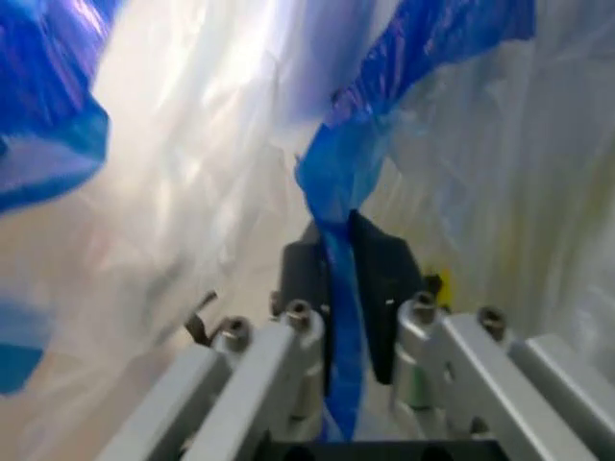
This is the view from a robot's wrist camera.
Q1. In three-dimensional space, how far apart are the spot at (559, 220) and the spot at (579, 100)? Reply in plain English.
A1. approx 5 cm

Q2. Along the viewing direction, how far away is the spot at (578, 182)? Reply in plain English.
A2. It's 16 cm away.

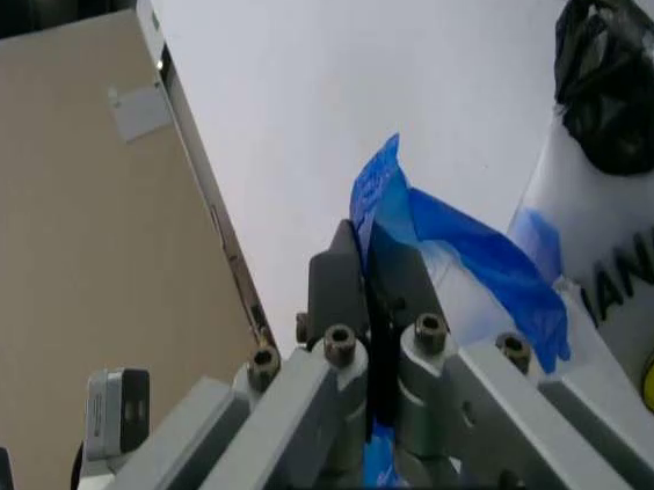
Q3. In three-dimensional space, how far apart are the spot at (2, 404) and the spot at (194, 196)? Reply in plain English.
A3. approx 118 cm

Q4. Along the viewing direction, how far away is the spot at (2, 404)? Reply in plain English.
A4. It's 171 cm away.

